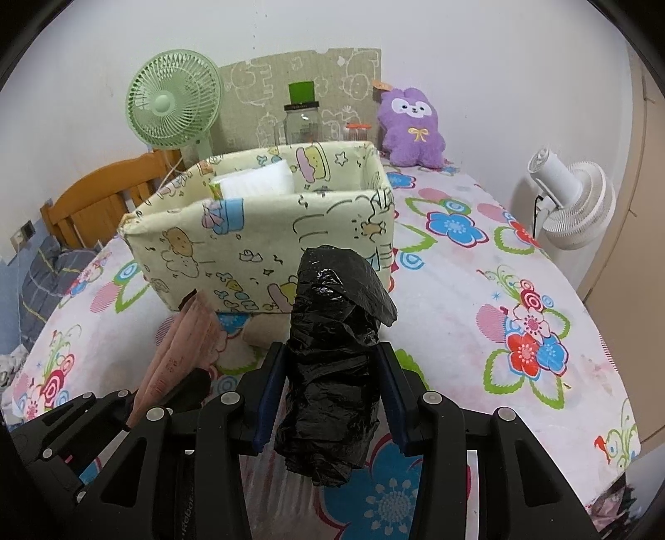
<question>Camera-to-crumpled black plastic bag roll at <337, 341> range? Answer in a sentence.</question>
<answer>From the lens, the crumpled black plastic bag roll at <337, 341> is about 10.2 cm away.</answer>
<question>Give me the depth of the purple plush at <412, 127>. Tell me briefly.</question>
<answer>The depth of the purple plush at <412, 127> is 43.2 cm.</answer>
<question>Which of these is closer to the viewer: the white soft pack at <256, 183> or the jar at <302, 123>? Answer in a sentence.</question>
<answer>Measured from the camera, the closer of the white soft pack at <256, 183> and the jar at <302, 123> is the white soft pack.</answer>
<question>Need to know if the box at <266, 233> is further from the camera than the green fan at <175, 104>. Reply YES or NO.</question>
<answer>NO.</answer>
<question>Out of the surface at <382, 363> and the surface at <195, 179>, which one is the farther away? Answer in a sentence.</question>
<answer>Comparing the surface at <382, 363> with the surface at <195, 179>, the object at greater depth is the surface at <195, 179>.</answer>
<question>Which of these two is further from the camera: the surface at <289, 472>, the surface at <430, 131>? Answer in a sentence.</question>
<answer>Comparing the surface at <289, 472> with the surface at <430, 131>, the object at greater depth is the surface at <430, 131>.</answer>
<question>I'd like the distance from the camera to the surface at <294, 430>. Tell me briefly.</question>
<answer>The depth of the surface at <294, 430> is 8.2 cm.</answer>
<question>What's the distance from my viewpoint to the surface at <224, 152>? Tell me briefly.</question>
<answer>The scene depth at the surface at <224, 152> is 58.9 cm.</answer>
